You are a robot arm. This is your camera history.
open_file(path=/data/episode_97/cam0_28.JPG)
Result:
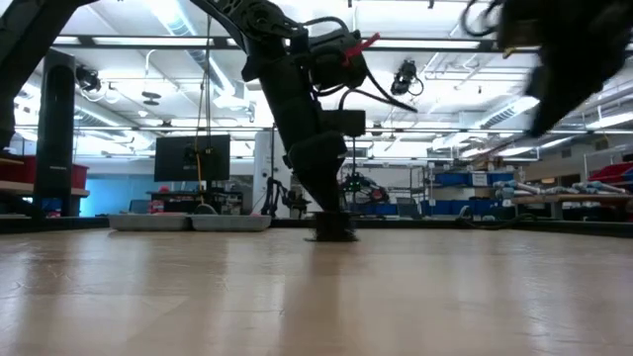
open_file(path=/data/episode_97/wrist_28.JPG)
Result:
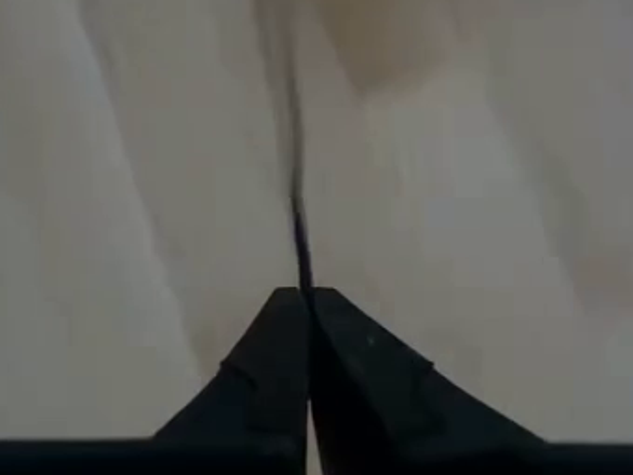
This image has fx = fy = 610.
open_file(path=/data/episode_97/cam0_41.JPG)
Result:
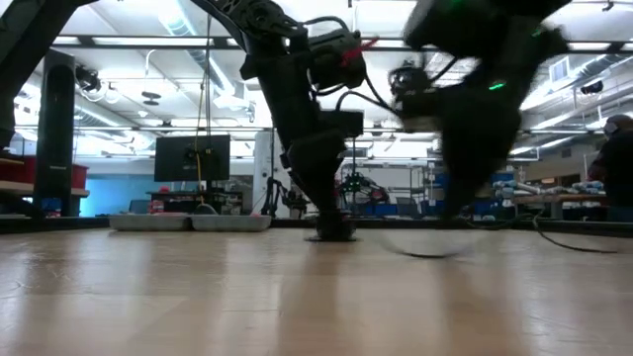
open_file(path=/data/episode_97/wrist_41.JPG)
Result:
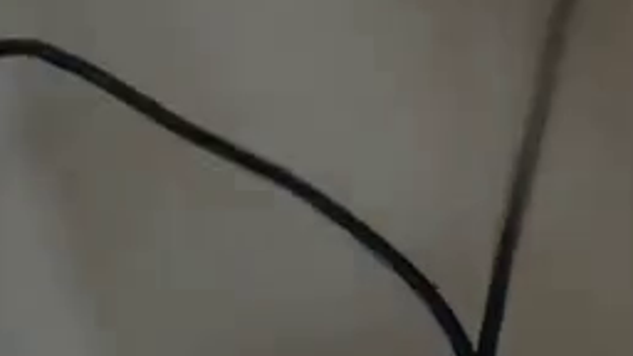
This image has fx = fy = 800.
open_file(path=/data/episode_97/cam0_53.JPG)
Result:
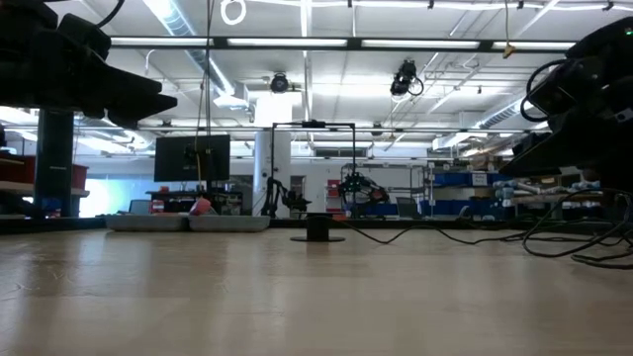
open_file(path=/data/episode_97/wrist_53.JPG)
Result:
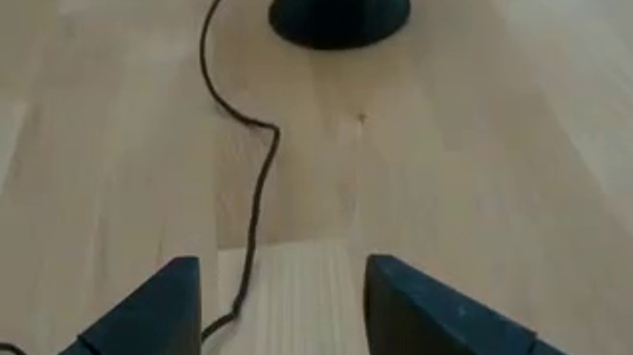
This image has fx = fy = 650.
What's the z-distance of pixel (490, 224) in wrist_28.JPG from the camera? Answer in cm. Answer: approximately 21.9 cm
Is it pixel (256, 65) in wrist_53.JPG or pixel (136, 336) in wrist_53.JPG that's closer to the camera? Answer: pixel (136, 336) in wrist_53.JPG
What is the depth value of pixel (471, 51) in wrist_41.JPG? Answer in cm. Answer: approximately 13.0 cm
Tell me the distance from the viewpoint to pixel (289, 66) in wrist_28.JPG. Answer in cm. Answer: approximately 22.4 cm
